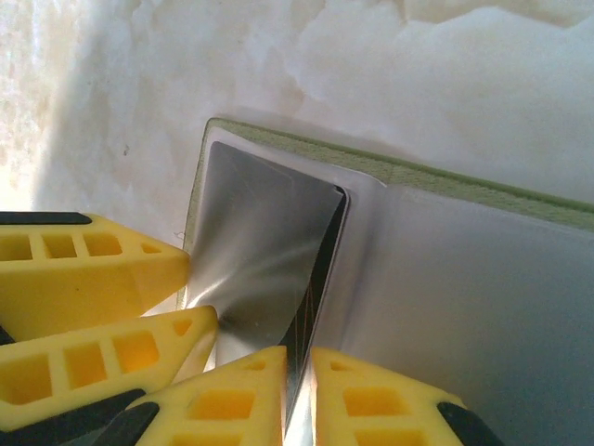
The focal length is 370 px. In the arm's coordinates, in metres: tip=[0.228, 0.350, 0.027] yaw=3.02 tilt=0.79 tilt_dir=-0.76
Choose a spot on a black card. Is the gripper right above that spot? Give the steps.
Black card: at (326, 269)
Going straight down, the gripper lands at: (330, 349)
Gap right in the picture ≈ 0.000 m
Gap up in the picture ≈ 0.023 m
Picture right, in the arm's axes = (cos(yaw), sin(yaw)) = (cos(3.02), sin(3.02)) = (-0.993, 0.121)
Picture up, in the arm's axes = (-sin(yaw), cos(yaw)) = (-0.121, -0.993)
Move = gap right * picture right + gap up * picture up = 0.000 * (-0.993, 0.121) + 0.023 * (-0.121, -0.993) = (-0.003, -0.023) m
New position = tip + move = (0.228, 0.350) + (-0.003, -0.023) = (0.225, 0.327) m
Length of the move = sqrt((-0.003)^2 + (-0.023)^2) = 0.023 m
Lined up (within 0.02 m)? 0.023 >= 0.02, so no
